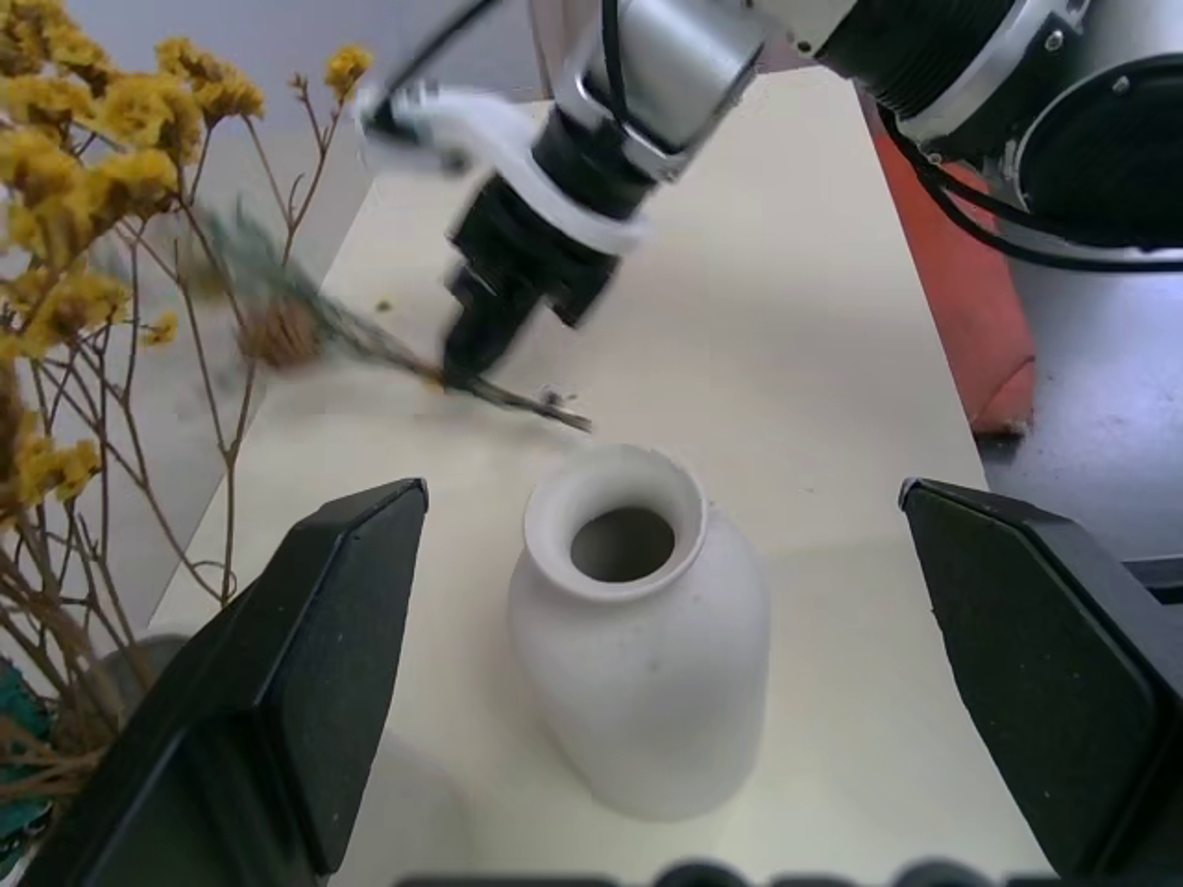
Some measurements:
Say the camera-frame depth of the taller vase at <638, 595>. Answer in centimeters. 17.6 cm
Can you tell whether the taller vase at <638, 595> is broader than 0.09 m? no
